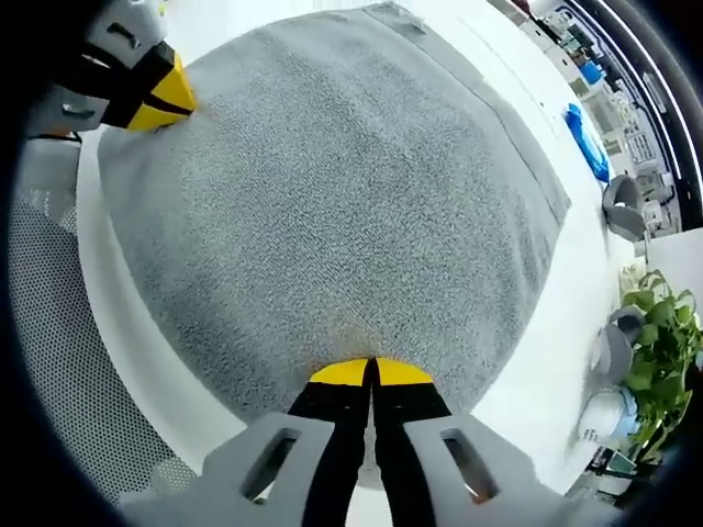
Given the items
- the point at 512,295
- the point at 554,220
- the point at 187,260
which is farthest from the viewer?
the point at 554,220

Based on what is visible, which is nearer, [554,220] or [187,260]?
[187,260]

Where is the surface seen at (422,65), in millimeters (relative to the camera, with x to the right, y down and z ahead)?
(54, -179, 159)

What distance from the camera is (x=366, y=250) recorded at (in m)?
0.124

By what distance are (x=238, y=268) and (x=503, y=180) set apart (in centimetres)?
20.3

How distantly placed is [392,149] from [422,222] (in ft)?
0.164

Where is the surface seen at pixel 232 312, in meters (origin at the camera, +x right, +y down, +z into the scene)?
(-0.067, 0.029, 0.102)

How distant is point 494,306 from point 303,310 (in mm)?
129

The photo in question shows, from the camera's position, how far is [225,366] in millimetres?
97

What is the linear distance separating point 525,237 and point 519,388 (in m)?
0.138

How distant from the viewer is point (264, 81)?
0.386 ft

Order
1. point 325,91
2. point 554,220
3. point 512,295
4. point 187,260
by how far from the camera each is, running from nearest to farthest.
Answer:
point 187,260 < point 325,91 < point 512,295 < point 554,220

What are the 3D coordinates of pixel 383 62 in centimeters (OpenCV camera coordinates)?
(1.7, -16.5, 14.6)

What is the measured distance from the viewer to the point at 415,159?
14.0 centimetres

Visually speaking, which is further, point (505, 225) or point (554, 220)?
point (554, 220)

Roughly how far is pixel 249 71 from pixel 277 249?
0.138m

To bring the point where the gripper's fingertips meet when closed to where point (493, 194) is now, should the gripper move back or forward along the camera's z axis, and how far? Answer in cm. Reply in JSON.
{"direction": "forward", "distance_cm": 3.0}

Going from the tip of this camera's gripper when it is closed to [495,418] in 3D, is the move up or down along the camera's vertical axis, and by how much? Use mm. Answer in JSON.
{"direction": "down", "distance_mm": 89}

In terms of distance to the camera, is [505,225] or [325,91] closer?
[325,91]

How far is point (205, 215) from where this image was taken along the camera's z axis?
10.3 cm

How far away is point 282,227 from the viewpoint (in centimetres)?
11.4

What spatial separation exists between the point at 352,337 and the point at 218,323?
7.2 centimetres

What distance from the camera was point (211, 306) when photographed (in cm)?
9.9

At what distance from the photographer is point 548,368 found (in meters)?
0.168

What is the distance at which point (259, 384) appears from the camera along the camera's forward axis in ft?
0.332

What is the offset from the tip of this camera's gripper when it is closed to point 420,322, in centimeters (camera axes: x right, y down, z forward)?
(2.1, -1.7, 0.1)

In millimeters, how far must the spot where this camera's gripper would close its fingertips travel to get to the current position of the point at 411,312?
28
